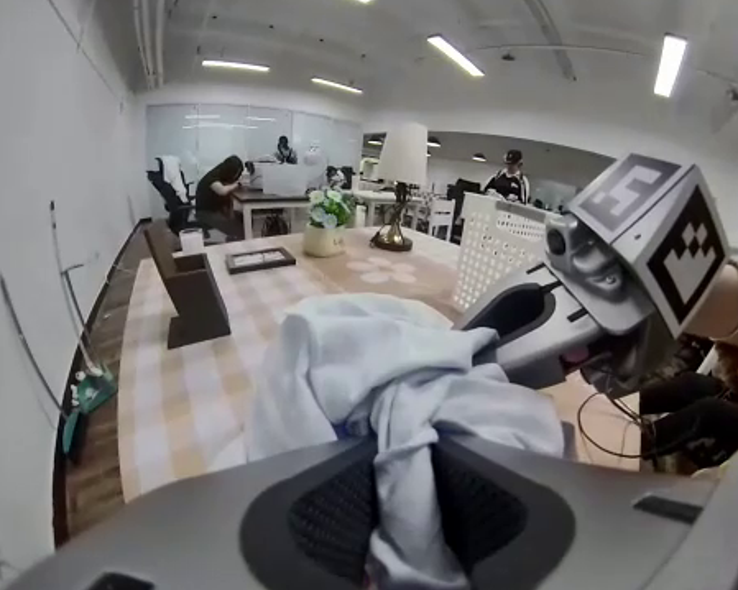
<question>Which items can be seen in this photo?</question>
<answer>There is a pale cloth, two grippers, a lamp, a flower pot, a white perforated basket, a dark holder, a flat frame, a checked tablecloth, and some people and desks.</answer>
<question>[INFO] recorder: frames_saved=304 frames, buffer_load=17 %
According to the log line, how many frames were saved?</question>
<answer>The log says 304 frames were saved.</answer>
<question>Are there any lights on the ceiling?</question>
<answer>Yes, there are.</answer>
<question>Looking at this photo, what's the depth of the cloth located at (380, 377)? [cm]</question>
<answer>~10.6 cm.</answer>
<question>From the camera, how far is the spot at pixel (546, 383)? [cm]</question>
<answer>~11.9 cm.</answer>
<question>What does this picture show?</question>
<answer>A gripper holds a pale, bunched-up cloth over a table in a large white room, with a second gripper nearby and people in the background.</answer>
